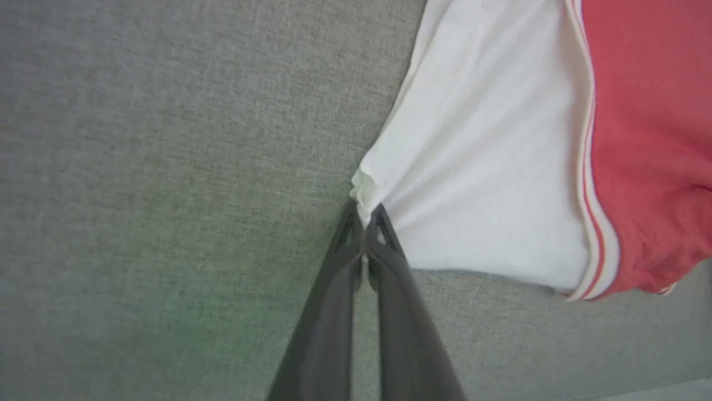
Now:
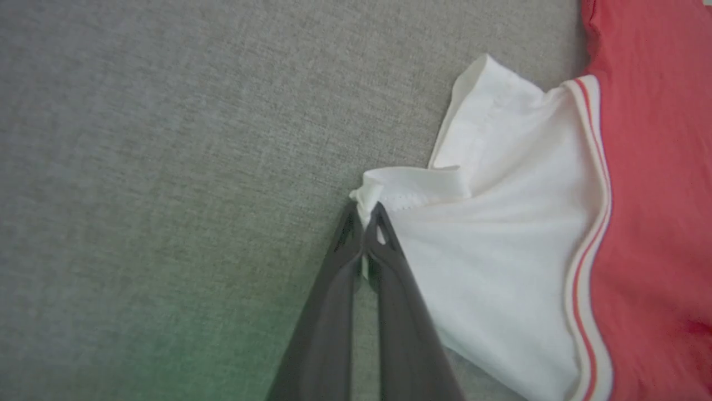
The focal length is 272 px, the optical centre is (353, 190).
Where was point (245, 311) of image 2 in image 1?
[258, 175]
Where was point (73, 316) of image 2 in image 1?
[86, 184]
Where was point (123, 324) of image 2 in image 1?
[138, 190]
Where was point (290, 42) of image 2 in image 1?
out of view
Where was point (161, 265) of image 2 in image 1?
[168, 129]
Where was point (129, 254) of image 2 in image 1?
[135, 119]
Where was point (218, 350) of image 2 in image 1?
[235, 213]
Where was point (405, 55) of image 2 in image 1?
out of view
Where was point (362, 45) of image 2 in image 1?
out of view
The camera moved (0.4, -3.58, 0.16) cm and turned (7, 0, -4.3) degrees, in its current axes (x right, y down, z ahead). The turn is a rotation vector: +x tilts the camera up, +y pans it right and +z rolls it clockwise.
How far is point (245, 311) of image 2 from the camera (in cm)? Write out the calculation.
In image 1: (258, 175)
Lens distortion: small
With the camera's turn undone = (258, 175) rotated by (-7, 0, 4.3) degrees = (258, 201)
Disparity in y = 201 − 311 = -110 px
Pixels from centre = 201 − 190 = 11 px
Depth = (focal length × move down − pixels from centre × move ahead) / disparity = (272 × (-3.58) − 11 × 0.16) / (-110) = (-973.76 − 1.76) / (-110) = -975.52 / (-110) = 8.9 cm
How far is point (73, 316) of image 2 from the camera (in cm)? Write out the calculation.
In image 1: (86, 184)
Lens distortion: too large to triangulate
Estimated depth ≈ 7.6 cm
